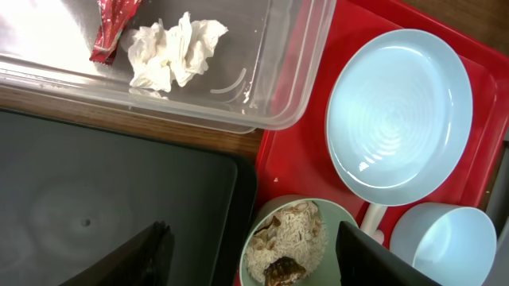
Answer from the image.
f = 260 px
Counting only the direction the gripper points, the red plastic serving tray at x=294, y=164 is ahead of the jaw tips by 6.2 inches.
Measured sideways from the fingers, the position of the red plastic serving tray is 1.6 inches right.
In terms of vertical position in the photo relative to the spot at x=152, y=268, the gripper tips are further up.
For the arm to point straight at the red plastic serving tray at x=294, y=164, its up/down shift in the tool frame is 2.5 inches down.
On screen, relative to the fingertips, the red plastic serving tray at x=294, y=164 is higher.
